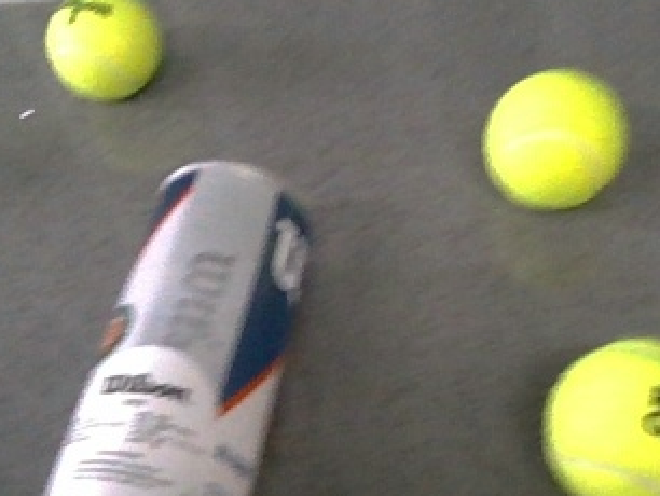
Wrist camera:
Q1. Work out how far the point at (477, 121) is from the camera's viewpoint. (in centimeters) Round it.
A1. 51 centimeters.

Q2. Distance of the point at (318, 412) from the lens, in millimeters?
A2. 389 millimeters.

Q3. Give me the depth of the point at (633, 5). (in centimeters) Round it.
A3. 56 centimeters.

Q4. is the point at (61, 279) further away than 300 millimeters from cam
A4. Yes.

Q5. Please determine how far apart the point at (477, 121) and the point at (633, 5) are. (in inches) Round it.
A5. 6 inches.

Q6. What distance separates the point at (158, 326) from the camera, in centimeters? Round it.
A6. 34 centimeters.

